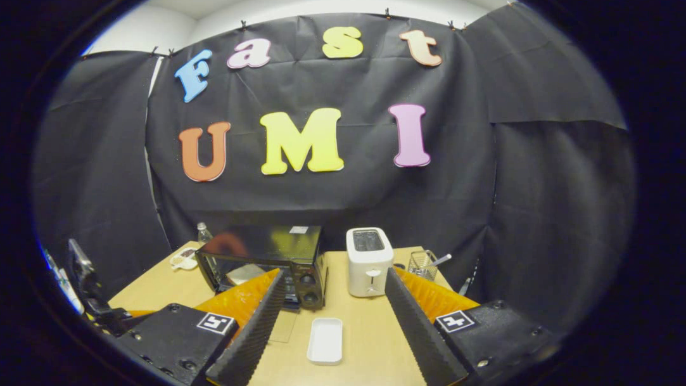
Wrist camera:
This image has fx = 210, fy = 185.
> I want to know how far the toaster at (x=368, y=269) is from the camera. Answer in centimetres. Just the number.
47.5
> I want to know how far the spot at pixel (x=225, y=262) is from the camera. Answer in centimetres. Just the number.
49.8
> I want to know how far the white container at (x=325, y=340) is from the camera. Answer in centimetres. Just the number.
33.7
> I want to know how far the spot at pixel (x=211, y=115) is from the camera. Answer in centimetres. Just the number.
72.9
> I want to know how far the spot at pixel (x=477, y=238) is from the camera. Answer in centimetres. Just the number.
81.8
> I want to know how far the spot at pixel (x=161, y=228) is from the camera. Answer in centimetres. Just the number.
80.8
